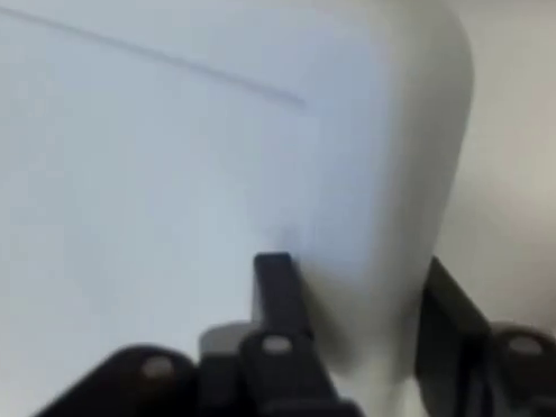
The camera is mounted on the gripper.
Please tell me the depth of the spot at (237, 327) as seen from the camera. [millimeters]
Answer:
About 143 millimeters
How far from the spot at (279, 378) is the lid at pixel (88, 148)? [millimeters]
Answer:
About 113 millimeters
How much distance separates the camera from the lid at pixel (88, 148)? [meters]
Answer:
About 0.212 meters
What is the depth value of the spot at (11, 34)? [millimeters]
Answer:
About 227 millimeters
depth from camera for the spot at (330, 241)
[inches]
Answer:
About 6.2 inches
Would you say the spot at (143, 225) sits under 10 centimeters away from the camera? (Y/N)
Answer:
N
